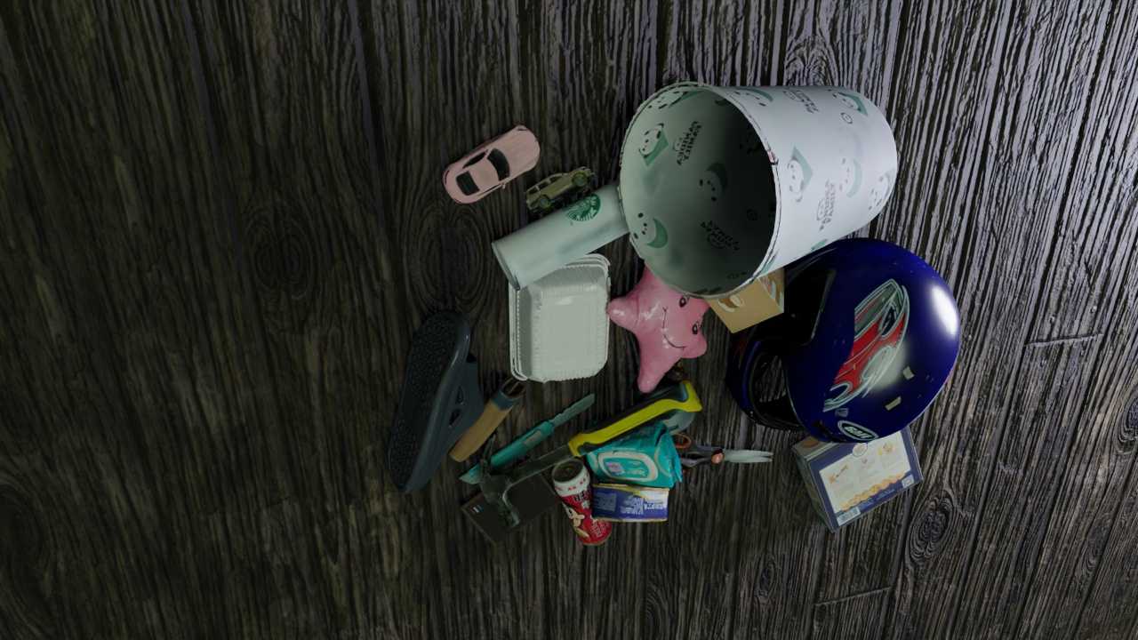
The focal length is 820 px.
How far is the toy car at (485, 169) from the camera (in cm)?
95.5
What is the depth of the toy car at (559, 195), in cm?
98.6
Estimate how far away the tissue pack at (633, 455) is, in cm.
114.6
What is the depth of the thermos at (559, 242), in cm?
99.4
